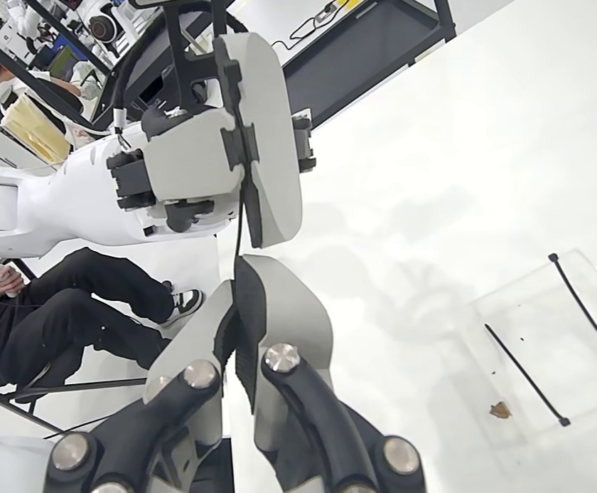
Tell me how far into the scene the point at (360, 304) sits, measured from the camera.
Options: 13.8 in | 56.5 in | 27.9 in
13.8 in
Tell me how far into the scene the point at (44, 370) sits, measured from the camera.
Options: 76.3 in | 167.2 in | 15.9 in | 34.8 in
34.8 in
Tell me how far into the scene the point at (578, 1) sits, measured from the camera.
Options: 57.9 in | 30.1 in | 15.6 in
15.6 in
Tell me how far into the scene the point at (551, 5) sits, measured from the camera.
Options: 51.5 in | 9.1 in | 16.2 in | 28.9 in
16.2 in
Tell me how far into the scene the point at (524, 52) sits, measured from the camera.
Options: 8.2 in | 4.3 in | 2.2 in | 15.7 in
15.7 in
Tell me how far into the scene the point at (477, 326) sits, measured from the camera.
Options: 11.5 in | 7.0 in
11.5 in
